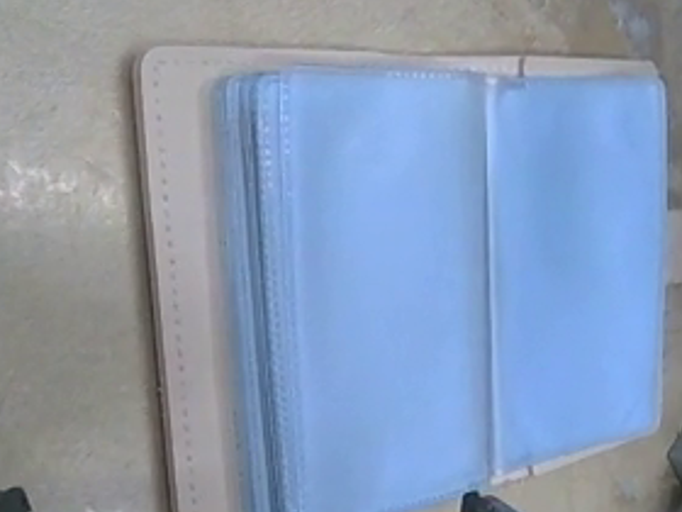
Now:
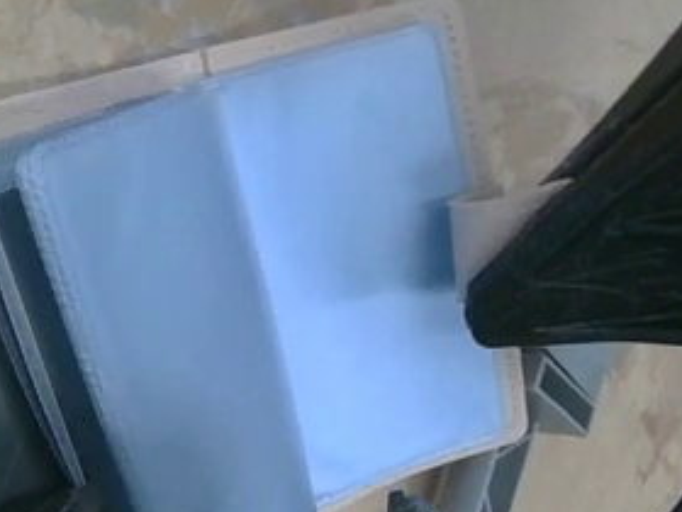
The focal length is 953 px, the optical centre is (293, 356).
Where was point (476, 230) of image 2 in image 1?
moved
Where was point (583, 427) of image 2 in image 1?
out of view
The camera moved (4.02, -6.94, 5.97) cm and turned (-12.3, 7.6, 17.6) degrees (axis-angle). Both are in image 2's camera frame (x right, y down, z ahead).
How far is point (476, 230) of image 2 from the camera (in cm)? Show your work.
In image 1: it moved, so can't triangulate
Depth ≈ 18.9 cm
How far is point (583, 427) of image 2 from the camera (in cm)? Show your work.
In image 1: out of view, so can't triangulate
Depth ≈ 24.1 cm
